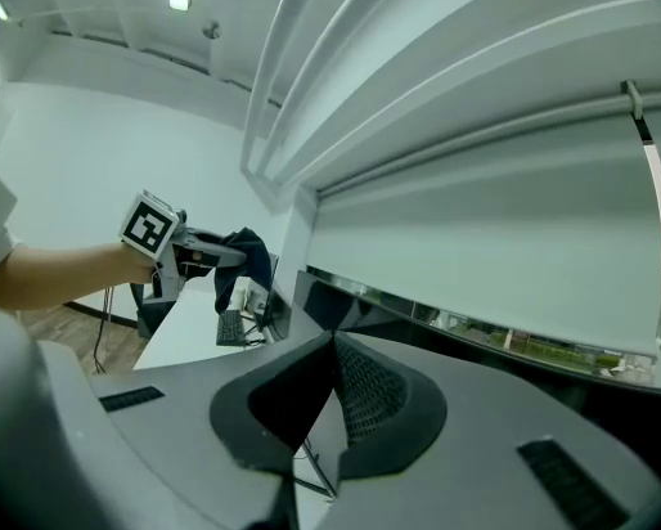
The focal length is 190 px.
Q1. Which object, the spot at pixel [383, 188] or the spot at pixel [259, 214], has more distance to the camera?
A1. spot at pixel [259, 214]

Q2. Which object, the spot at pixel [257, 192] or the spot at pixel [278, 241], has more distance to the camera?
A2. spot at pixel [257, 192]

Q3. Which object, the spot at pixel [486, 250] or the spot at pixel [354, 211], has more distance to the camera?
A3. spot at pixel [354, 211]

Q4. Straight-line distance, the spot at pixel [278, 241] to the spot at pixel [333, 185], in metres? A rough figure will do.
A4. 0.7

Q5. Does the spot at pixel [333, 185] fall at a range of less than 3 metres from the camera?
A5. Yes.

Q6. How far is it from the spot at pixel [354, 211] over to the spot at pixel [486, 250], in metres? A rough figure will do.
A6. 0.8

Q7. What's the as-the-crow-flies distance from the spot at pixel [257, 192] to the spot at pixel [259, 214], in metres? A rough figure will do.
A7. 0.3

